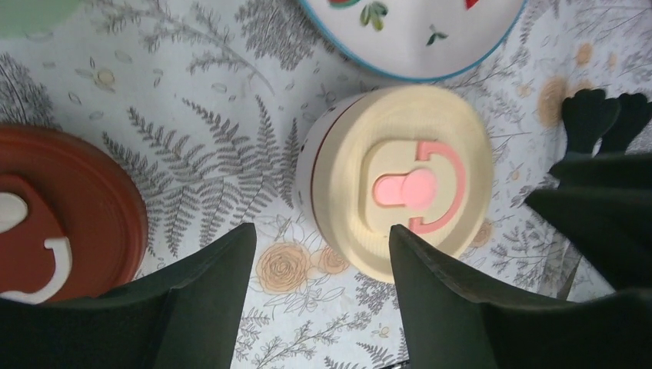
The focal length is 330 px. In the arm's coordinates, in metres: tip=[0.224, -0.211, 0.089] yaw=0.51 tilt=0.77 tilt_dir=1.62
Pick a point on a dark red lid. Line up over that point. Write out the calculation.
Dark red lid: at (73, 186)
Going straight down, the gripper lands at: (276, 192)
Gap right in the image ≈ -0.109 m
Gap up in the image ≈ 0.015 m
Image right, in the arm's axes = (cos(yaw), sin(yaw)) = (cos(0.51), sin(0.51)) = (0.873, 0.488)
Image up, in the arm's axes = (-sin(yaw), cos(yaw)) = (-0.488, 0.873)
Move = gap right × image right + gap up × image up = -0.109 × (0.873, 0.488) + 0.015 × (-0.488, 0.873) = (-0.102, -0.040) m
New position = tip + move = (0.224, -0.211) + (-0.102, -0.040) = (0.122, -0.251) m
Distance to move = √((-0.102)² + (-0.040)²) = 0.110 m
Already lined up (within 0.02 m)? 0.110 ≥ 0.02, so no
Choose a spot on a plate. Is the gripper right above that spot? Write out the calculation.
Plate: at (420, 40)
Going straight down, the gripper lands at: (276, 192)
Gap right in the image ≈ 0.103 m
Gap up in the image ≈ 0.105 m
Image right, in the arm's axes = (cos(yaw), sin(yaw)) = (cos(0.51), sin(0.51)) = (0.873, 0.488)
Image up, in the arm's axes = (-sin(yaw), cos(yaw)) = (-0.488, 0.873)
Move = gap right × image right + gap up × image up = 0.103 × (0.873, 0.488) + 0.105 × (-0.488, 0.873) = (0.039, 0.142) m
New position = tip + move = (0.224, -0.211) + (0.039, 0.142) = (0.263, -0.069) m
Distance to move = √(0.039² + 0.142²) = 0.147 m
Lined up (within 0.02 m)? 0.147 ≥ 0.02, so no
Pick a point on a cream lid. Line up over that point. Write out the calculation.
Cream lid: at (404, 165)
Going straight down, the gripper lands at: (276, 192)
Gap right in the image ≈ 0.056 m
Gap up in the image ≈ 0.024 m
Image right, in the arm's axes = (cos(yaw), sin(yaw)) = (cos(0.51), sin(0.51)) = (0.873, 0.488)
Image up, in the arm's axes = (-sin(yaw), cos(yaw)) = (-0.488, 0.873)
Move = gap right × image right + gap up × image up = 0.056 × (0.873, 0.488) + 0.024 × (-0.488, 0.873) = (0.037, 0.048) m
New position = tip + move = (0.224, -0.211) + (0.037, 0.048) = (0.261, -0.163) m
Distance to move = √(0.037² + 0.048²) = 0.061 m
Already lined up (within 0.02 m)? 0.061 ≥ 0.02, so no
